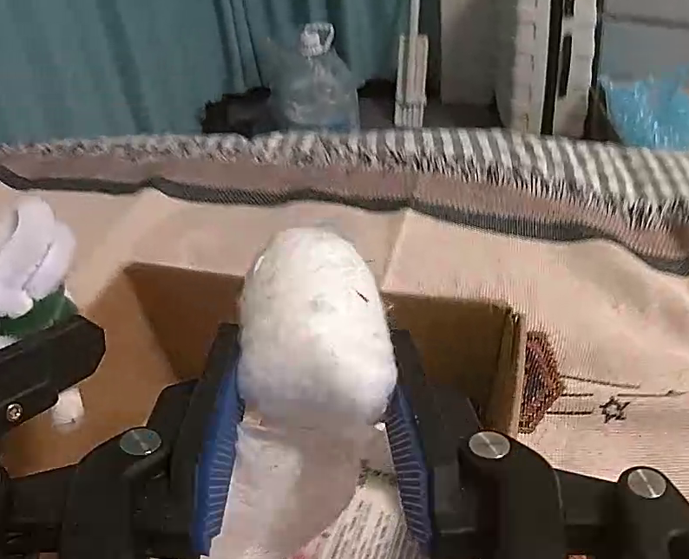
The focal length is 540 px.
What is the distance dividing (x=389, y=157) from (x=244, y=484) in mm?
402

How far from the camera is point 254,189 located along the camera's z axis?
476 mm

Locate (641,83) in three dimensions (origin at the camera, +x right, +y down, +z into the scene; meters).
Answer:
(0.828, -0.504, 1.233)

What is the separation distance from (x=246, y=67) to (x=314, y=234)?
2212 millimetres

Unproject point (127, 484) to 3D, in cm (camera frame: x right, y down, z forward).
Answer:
(-3.1, 3.1, 7.1)

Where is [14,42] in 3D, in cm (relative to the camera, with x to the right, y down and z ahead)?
(-78.5, -54.0, 99.9)

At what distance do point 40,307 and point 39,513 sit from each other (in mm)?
82

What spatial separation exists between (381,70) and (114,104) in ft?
3.599

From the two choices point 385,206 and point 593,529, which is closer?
point 593,529

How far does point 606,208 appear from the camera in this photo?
427 mm

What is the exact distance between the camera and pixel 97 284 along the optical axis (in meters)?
0.408

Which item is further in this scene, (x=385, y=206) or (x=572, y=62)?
(x=572, y=62)

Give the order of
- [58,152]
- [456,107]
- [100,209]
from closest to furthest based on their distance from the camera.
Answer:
[100,209], [58,152], [456,107]

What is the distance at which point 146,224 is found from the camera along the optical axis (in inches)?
17.78

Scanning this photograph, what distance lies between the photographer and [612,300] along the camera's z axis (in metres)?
0.353

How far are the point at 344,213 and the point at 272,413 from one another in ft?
1.107

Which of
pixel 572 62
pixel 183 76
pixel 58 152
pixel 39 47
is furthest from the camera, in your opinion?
pixel 183 76

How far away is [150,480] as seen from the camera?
0.076 meters

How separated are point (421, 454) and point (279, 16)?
218.3 centimetres

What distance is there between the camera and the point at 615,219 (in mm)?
418

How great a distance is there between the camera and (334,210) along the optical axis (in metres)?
0.441

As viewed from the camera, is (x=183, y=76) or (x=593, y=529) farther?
(x=183, y=76)

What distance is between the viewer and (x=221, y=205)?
0.469 m
